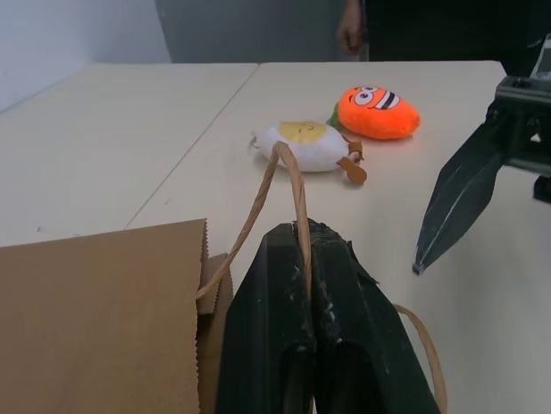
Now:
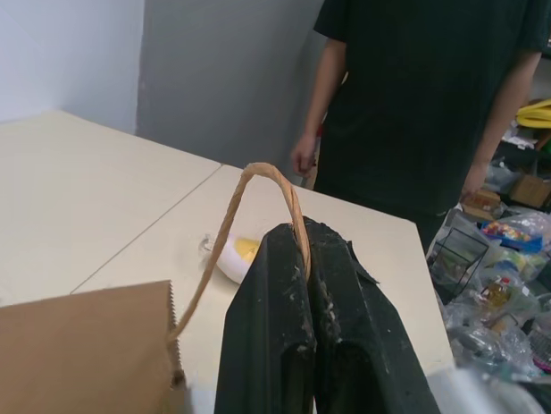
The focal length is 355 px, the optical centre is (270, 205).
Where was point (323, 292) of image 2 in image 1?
on the gripper
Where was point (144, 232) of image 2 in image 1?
[192, 149]
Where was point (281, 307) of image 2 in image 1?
on the gripper
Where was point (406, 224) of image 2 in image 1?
[487, 66]
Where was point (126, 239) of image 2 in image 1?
[176, 159]
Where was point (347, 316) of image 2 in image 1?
on the gripper
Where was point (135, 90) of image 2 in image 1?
[157, 21]
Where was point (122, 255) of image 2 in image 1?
[176, 174]
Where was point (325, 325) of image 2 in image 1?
on the gripper
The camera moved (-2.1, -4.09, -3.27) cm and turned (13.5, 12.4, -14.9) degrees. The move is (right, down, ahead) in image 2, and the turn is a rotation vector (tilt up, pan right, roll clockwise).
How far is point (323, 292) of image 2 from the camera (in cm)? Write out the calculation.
In image 1: it moves with the camera, so can't triangulate
Depth ≈ 6.5 cm
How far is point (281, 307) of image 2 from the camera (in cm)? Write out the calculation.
In image 1: it moves with the camera, so can't triangulate
Depth ≈ 6.1 cm
